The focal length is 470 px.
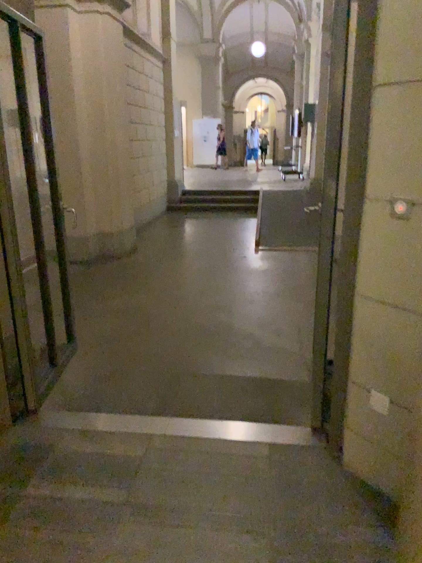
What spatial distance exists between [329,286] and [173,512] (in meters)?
1.21

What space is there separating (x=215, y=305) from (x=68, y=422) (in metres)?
1.98

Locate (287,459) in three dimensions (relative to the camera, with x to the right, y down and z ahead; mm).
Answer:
(367, 869, 2199)

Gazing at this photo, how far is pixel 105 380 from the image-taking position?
2.95 m

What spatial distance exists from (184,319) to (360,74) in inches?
100

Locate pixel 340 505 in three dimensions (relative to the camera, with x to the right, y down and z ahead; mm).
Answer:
(537, 947, 1916)

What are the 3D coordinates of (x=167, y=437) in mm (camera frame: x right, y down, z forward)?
(-219, 826, 2375)

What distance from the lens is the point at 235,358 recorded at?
3.25m

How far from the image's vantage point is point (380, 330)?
74.1 inches

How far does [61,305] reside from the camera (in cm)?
310

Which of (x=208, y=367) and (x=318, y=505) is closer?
(x=318, y=505)

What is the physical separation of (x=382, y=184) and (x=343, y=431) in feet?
3.70

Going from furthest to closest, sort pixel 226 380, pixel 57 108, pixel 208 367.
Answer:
pixel 57 108, pixel 208 367, pixel 226 380

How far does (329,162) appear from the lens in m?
2.23

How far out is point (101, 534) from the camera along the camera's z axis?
179cm

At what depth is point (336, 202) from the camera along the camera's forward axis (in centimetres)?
210

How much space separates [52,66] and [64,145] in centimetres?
77

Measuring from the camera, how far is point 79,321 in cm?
389

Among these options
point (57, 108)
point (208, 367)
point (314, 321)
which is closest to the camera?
point (314, 321)

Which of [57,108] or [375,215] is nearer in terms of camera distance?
[375,215]

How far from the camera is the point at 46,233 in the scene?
9.77ft

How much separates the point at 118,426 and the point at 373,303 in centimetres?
146
